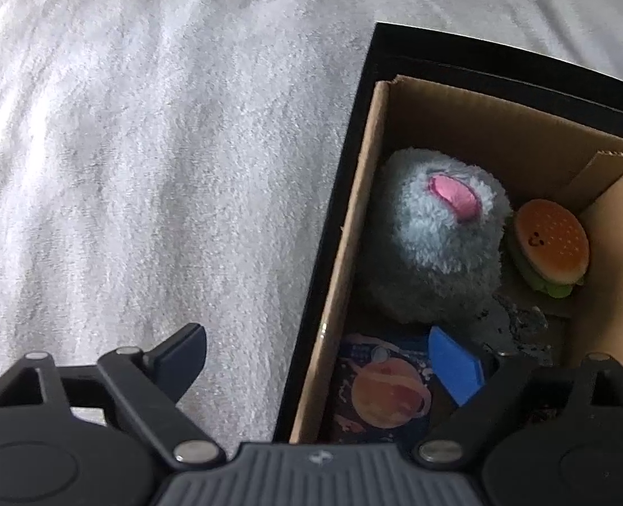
Question: What's the distance to point [619, 316] from the camera position?
Answer: 16.4 cm

Question: What is the depth value of point [589, 238]?
Answer: 20.8 cm

Question: how far point [328, 136] from point [337, 145]
Answer: 0.9 cm

